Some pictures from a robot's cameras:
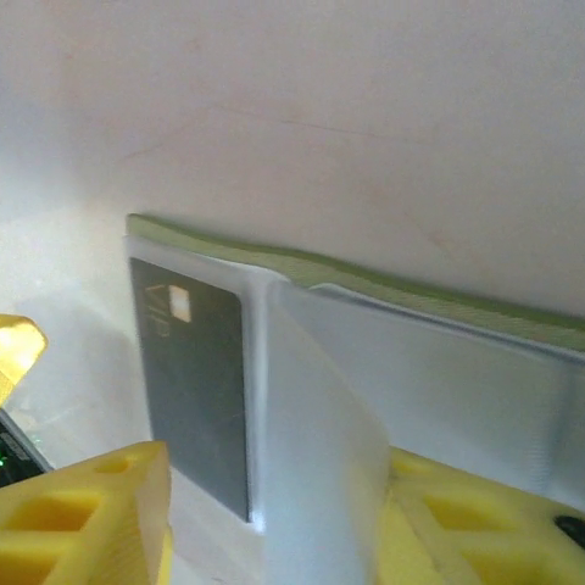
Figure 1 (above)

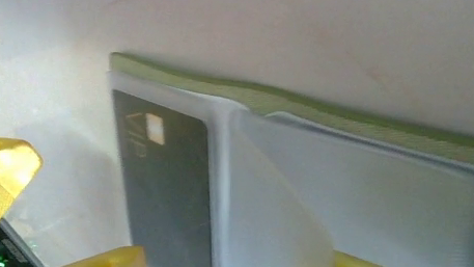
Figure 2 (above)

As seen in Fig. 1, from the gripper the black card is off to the left.
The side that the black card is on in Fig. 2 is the left.
